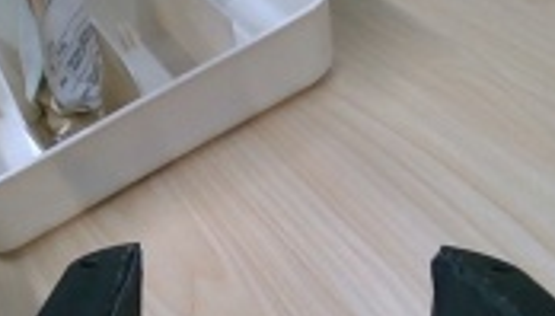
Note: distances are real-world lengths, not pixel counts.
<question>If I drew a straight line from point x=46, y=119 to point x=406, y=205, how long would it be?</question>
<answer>0.176 meters</answer>
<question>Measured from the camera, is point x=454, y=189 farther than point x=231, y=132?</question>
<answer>no</answer>
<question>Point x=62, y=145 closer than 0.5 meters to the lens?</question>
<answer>yes</answer>
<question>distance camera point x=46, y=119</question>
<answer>0.336 meters</answer>
